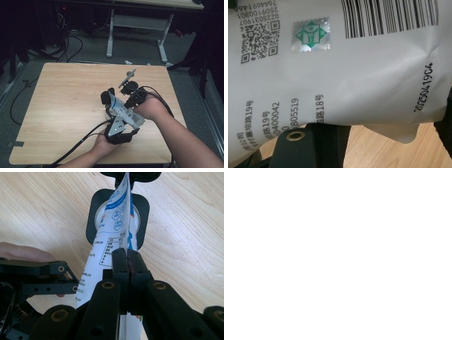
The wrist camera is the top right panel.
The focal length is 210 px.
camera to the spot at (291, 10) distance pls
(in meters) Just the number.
0.069
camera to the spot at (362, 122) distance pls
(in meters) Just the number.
0.065
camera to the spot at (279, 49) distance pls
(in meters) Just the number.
0.069
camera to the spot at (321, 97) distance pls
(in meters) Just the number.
0.063
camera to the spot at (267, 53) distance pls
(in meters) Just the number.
0.070
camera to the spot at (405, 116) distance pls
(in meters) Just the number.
0.068
